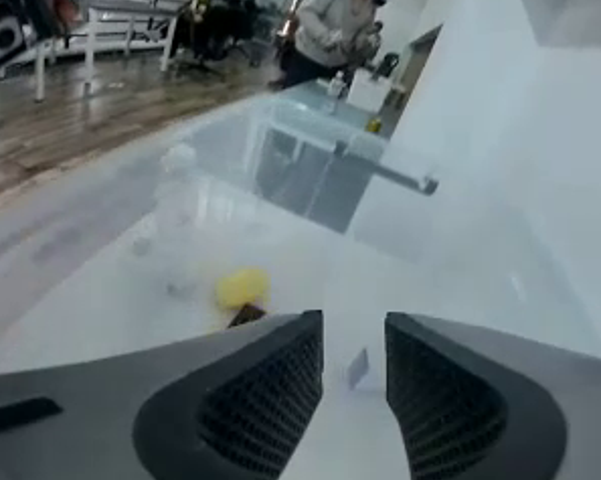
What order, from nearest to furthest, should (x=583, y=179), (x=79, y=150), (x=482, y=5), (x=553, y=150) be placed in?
(x=583, y=179)
(x=553, y=150)
(x=482, y=5)
(x=79, y=150)

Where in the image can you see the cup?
[177,195]

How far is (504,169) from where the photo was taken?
19.50 inches

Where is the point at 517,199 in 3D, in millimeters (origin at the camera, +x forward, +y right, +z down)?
(439, 366, -56)

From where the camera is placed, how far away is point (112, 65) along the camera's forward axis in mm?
2842

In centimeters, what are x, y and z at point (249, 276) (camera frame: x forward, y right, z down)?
(47.4, -7.7, 5.6)

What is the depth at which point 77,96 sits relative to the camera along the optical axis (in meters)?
2.178

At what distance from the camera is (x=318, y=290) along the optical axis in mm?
533

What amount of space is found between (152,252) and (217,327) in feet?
0.466

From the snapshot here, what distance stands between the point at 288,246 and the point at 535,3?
27.77 inches

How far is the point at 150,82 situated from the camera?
2.849m

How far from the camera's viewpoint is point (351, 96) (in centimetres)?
162.5

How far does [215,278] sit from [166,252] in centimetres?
8.4

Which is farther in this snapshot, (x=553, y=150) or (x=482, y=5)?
(x=482, y=5)

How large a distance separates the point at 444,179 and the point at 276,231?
1.033 feet

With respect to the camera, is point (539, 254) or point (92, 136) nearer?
point (539, 254)

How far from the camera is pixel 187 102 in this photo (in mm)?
2744

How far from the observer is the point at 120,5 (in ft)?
7.124
